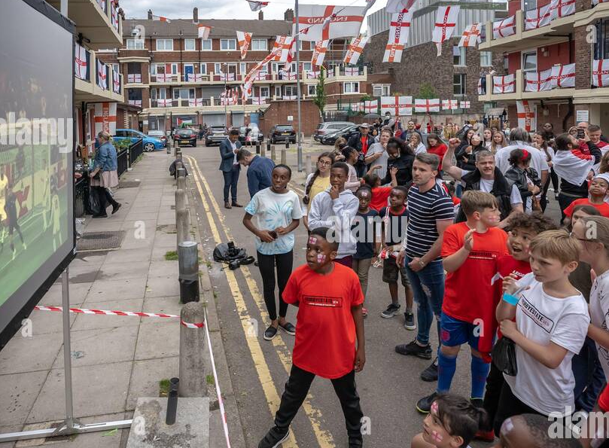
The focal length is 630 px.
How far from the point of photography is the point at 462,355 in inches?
271

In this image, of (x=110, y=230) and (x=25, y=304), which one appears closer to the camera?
(x=25, y=304)

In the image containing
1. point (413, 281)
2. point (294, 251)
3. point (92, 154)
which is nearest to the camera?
point (413, 281)

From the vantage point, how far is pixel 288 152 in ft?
134

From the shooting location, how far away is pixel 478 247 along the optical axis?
498 cm

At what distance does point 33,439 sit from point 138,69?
3085 inches

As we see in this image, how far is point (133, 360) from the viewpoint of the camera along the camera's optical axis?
6.89m

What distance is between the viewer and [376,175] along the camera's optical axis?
859 cm

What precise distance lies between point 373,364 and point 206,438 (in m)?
2.27

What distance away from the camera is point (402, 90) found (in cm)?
6395

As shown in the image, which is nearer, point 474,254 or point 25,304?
point 25,304

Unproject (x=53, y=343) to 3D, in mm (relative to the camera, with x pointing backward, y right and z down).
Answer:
(-7560, -2875, 1393)

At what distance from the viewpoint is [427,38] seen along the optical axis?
61.3 meters

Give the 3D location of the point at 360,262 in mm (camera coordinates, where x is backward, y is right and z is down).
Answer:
(-7698, 684, 472)

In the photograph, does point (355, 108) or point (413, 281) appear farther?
point (355, 108)

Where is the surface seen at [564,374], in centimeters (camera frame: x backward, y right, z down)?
(-357, 154, 89)

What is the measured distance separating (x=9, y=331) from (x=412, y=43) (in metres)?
65.2

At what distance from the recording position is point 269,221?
24.3 feet

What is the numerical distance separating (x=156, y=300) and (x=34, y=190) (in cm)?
507

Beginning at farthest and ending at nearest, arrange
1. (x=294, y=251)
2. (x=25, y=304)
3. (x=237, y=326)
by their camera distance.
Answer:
(x=294, y=251) → (x=237, y=326) → (x=25, y=304)

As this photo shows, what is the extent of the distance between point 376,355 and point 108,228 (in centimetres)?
1029

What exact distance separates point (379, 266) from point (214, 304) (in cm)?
307

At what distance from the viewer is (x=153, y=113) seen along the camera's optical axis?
3141 inches
